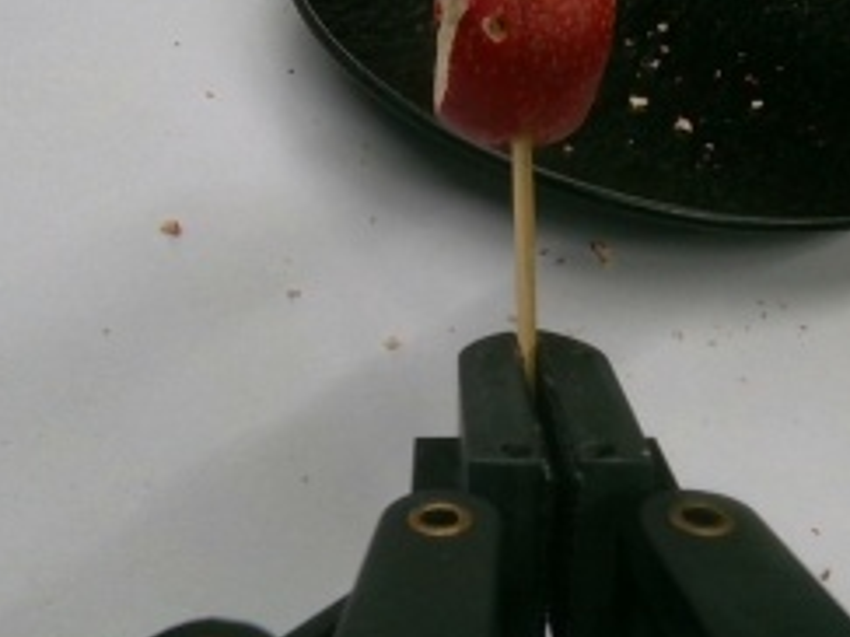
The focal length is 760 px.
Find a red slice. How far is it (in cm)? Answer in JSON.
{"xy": [526, 5], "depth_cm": 8.1}
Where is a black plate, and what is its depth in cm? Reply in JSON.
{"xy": [809, 54], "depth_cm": 22.4}
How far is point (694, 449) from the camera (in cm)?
15.0
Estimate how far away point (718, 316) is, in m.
0.171
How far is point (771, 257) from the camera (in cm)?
18.5
